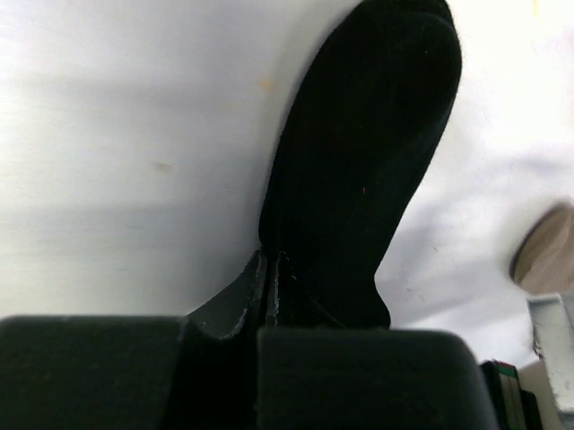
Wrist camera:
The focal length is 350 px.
The camera sees the spot at x=93, y=190 at a depth of 11 centimetres.
From the lens, the spot at x=341, y=30 is about 12 centimetres away.
Going straight from the spot at x=341, y=30 to the spot at x=244, y=295 covers 9 centimetres.
The image puts the spot at x=452, y=370 at a depth of 3 centimetres.
The straight-line distance between the spot at x=422, y=365 and the spot at x=93, y=190 is 11 centimetres.
In this image, the depth of the spot at x=260, y=42 is roughly 11 centimetres.
In this image, the depth of the spot at x=422, y=365 is roughly 3 centimetres.
